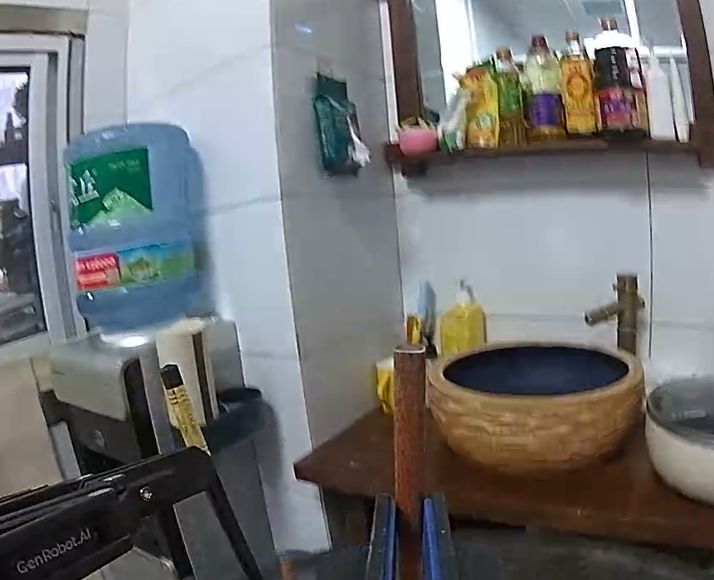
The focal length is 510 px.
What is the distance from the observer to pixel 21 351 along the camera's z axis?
945 millimetres

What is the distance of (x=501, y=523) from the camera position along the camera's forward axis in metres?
0.673

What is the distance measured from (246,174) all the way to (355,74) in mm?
367

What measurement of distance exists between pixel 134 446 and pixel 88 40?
97.0 centimetres

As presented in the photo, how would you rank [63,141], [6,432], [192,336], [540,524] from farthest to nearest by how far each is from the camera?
[63,141], [6,432], [192,336], [540,524]

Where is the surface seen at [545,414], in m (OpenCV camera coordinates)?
(0.267, 0.173, 0.674)

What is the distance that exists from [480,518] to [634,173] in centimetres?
74.6

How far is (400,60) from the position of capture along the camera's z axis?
3.749ft

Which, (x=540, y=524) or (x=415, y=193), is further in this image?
(x=415, y=193)

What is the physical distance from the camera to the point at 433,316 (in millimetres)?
1194

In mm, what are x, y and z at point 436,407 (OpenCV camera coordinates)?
(130, 191, 813)

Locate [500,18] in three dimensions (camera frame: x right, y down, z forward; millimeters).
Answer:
(308, -642, 1031)

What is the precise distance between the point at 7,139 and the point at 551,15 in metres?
1.255

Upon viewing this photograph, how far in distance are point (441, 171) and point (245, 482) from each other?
0.824 m

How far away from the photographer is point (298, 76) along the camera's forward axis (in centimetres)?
93.5

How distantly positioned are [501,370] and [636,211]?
44.1 cm

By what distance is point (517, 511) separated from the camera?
2.147ft

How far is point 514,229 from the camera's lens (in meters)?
1.086

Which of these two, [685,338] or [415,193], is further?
[415,193]

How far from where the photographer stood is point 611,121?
0.832 m

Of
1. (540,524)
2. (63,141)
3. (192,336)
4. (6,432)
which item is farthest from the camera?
(63,141)

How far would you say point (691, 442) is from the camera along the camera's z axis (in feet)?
1.794

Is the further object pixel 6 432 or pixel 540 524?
pixel 6 432
